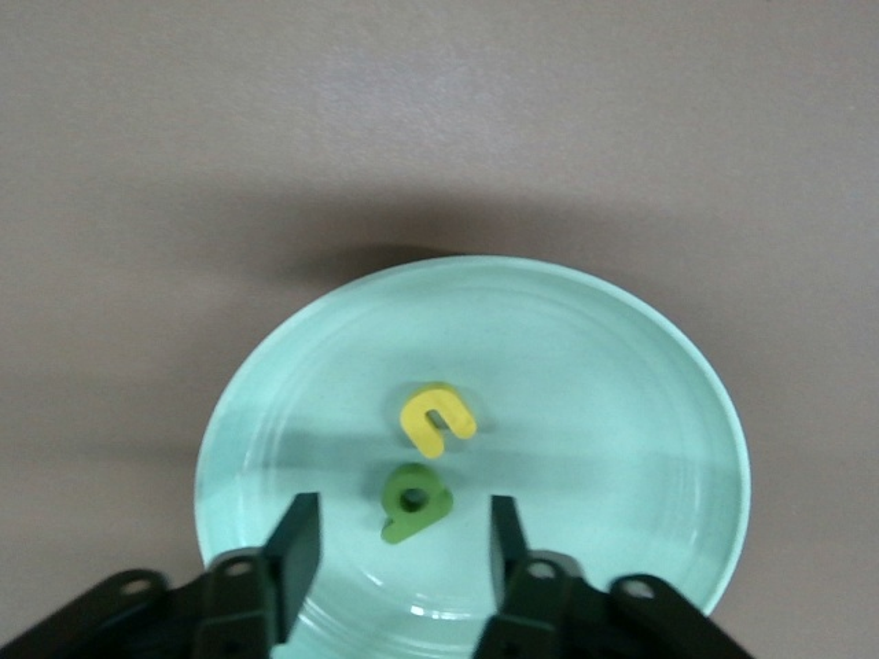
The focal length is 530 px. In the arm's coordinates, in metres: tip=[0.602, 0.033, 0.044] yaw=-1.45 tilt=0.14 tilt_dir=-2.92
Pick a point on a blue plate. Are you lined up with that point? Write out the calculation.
Blue plate: at (611, 435)
Going straight down, the gripper lands at: (412, 456)
Error right in the image ≈ 0.077 m
Error up in the image ≈ 0.008 m
Image right, in the arm's axes = (cos(yaw), sin(yaw)) = (cos(-1.45), sin(-1.45)) = (0.121, -0.993)
Image up, in the arm's axes = (-sin(yaw), cos(yaw)) = (0.993, 0.121)
Move = error right × image right + error up × image up = 0.077 × (0.121, -0.993) + 0.008 × (0.993, 0.121) = (0.017, -0.075) m
New position = tip + move = (0.602, 0.033) + (0.017, -0.075) = (0.619, -0.042) m
Length of the move = √(0.017² + (-0.075)²) = 0.077 m
Lined up (within 0.02 m)? 0.077 ≥ 0.02, so no
